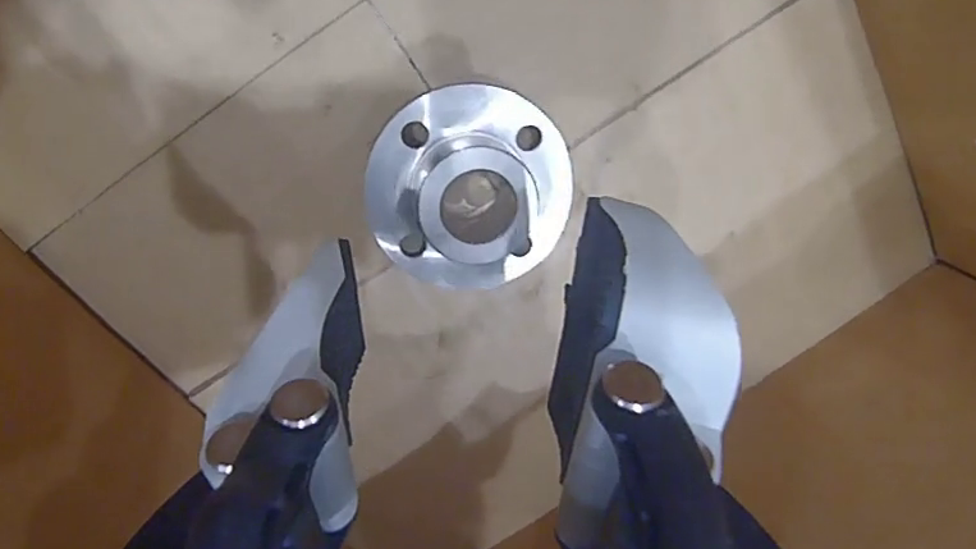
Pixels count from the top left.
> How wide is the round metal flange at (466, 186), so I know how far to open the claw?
My estimate is 5.9 cm.
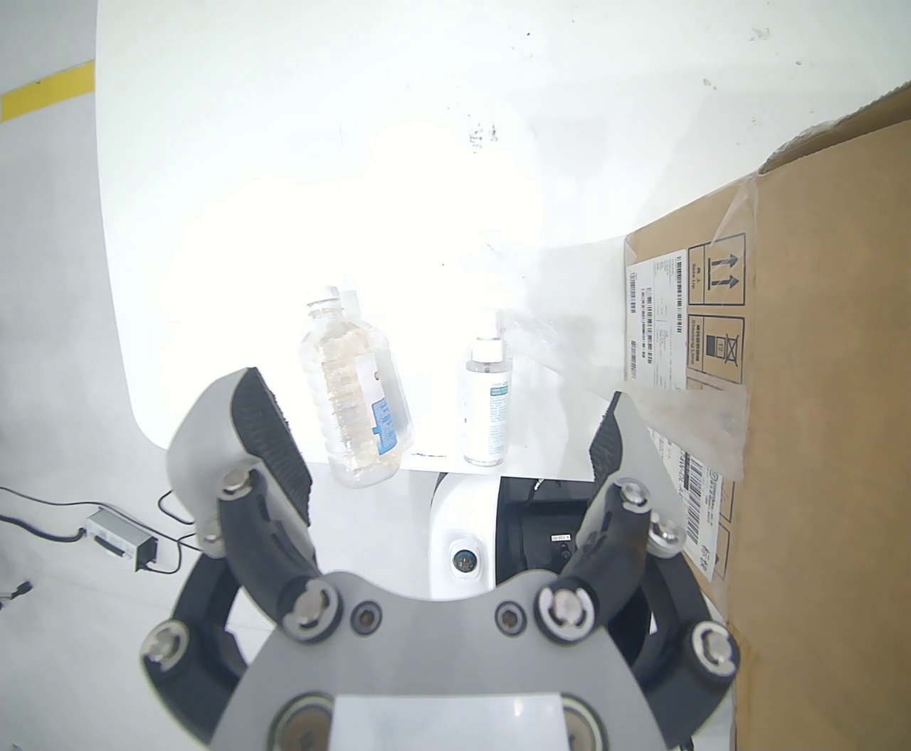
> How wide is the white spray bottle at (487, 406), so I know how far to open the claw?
My estimate is 4.2 cm.
